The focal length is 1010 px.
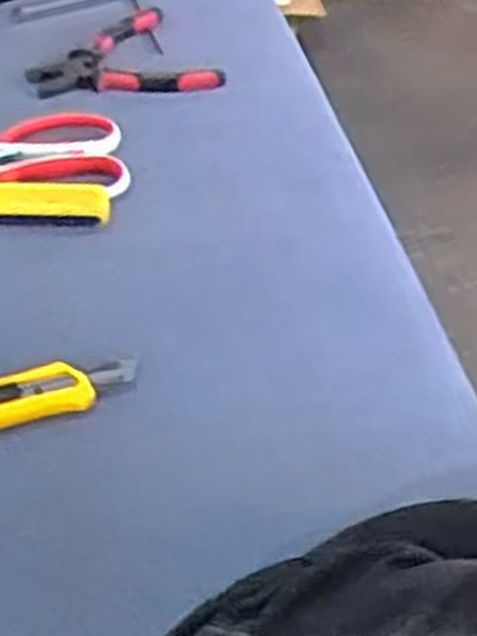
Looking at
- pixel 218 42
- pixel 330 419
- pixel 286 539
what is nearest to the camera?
pixel 286 539

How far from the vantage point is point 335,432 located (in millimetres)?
593

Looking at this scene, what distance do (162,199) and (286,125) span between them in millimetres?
150

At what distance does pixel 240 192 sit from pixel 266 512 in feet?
0.926

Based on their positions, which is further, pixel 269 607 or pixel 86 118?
pixel 86 118

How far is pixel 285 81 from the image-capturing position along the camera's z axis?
86.0 cm

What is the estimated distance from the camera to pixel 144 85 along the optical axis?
83.8cm

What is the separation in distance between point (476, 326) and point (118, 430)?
4.396 feet

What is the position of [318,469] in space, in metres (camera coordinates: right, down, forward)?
(0.046, 0.087, 0.570)

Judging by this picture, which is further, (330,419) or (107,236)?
(107,236)

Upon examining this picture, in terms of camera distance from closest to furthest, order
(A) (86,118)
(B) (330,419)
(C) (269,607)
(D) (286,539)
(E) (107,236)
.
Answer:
1. (C) (269,607)
2. (D) (286,539)
3. (B) (330,419)
4. (E) (107,236)
5. (A) (86,118)

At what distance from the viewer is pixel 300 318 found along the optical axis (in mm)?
665

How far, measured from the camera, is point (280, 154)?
787 mm

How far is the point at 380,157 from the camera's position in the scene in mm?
2118

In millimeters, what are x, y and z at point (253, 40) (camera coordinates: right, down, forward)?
(13, -239, 893)

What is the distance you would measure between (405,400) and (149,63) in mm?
394

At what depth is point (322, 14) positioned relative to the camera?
2.542m

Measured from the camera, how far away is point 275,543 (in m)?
0.532

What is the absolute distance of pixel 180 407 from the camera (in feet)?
1.941

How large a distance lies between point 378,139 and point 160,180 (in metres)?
1.500

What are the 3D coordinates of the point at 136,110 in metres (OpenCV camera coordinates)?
(-0.081, -0.163, 0.812)

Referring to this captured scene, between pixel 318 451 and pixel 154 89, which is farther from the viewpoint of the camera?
pixel 154 89

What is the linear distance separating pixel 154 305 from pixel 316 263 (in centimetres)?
12.3
